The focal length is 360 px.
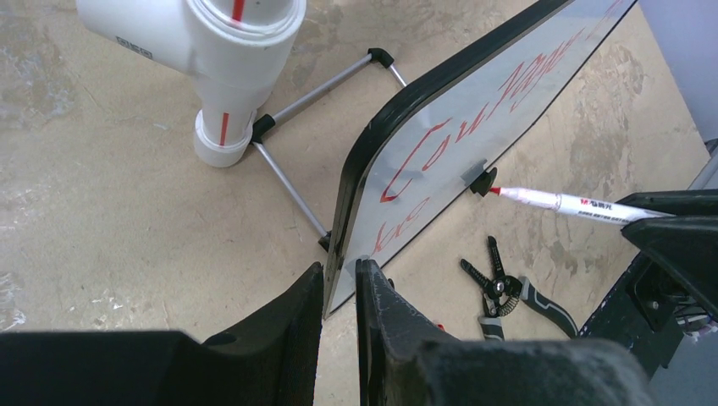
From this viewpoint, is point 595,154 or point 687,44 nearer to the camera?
point 595,154

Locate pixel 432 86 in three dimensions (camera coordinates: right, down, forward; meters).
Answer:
(0.017, -0.030, 0.091)

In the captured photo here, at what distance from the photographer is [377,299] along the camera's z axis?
0.10 m

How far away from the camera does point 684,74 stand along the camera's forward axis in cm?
58.7

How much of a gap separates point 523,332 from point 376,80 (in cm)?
28.5

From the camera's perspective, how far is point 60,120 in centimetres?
22.8

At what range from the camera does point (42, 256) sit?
0.707ft

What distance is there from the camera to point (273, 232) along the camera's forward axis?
0.28 metres

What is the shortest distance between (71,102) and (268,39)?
20.9cm

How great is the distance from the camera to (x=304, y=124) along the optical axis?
0.30m

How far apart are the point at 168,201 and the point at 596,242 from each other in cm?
45.2

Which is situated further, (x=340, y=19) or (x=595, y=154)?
(x=595, y=154)

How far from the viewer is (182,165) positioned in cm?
25.5

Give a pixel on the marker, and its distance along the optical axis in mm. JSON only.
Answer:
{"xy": [566, 203], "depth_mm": 175}

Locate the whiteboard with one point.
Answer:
(474, 110)

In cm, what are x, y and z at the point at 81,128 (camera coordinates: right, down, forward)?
(-18.3, -5.1, 23.3)

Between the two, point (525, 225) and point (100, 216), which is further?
point (525, 225)

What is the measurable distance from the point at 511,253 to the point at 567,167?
0.14 m

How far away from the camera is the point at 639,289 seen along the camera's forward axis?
1.434 feet
